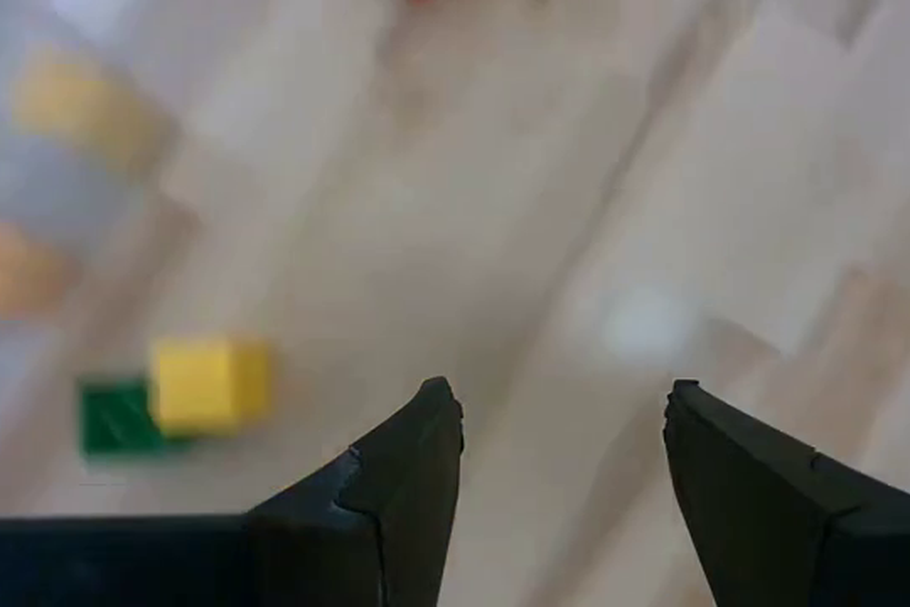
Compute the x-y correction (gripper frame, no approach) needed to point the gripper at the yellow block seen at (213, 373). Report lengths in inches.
Left: 4.7 inches, down: 1.3 inches

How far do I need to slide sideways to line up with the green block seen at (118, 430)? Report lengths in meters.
Left: 0.159 meters

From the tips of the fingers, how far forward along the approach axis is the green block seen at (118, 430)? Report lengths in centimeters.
7.8 centimeters

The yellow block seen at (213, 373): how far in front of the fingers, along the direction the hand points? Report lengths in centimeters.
8.0 centimeters

